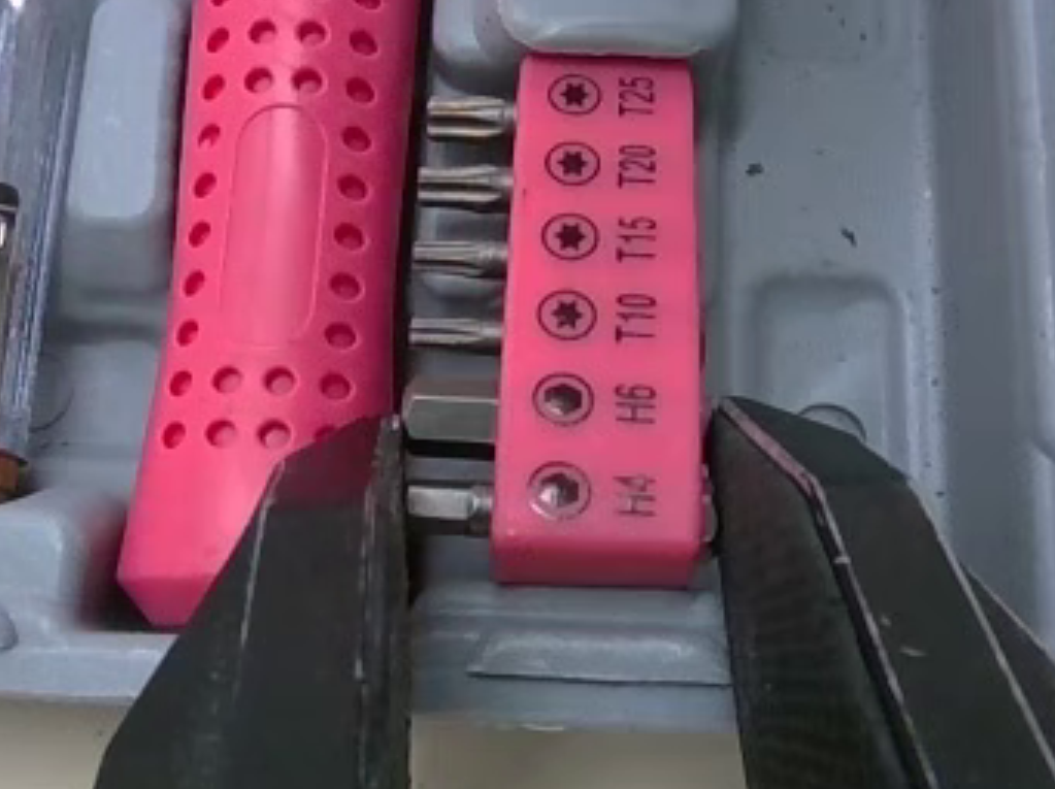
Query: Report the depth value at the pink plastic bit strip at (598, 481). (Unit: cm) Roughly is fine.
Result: 9
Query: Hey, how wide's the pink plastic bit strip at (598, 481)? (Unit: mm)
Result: 16
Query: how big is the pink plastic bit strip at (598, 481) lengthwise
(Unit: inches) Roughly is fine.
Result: 2
